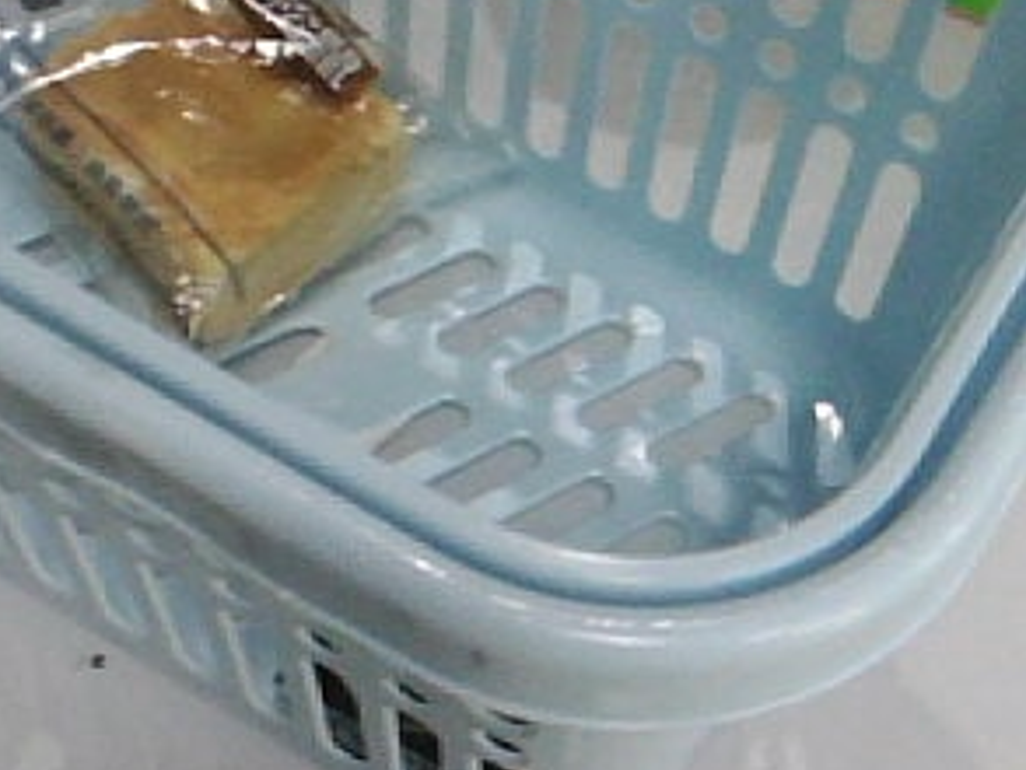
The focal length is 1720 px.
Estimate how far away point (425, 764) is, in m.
0.353
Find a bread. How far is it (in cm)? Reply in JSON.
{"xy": [222, 166], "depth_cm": 41.8}
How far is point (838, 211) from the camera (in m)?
0.422
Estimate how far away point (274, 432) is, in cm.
22.9
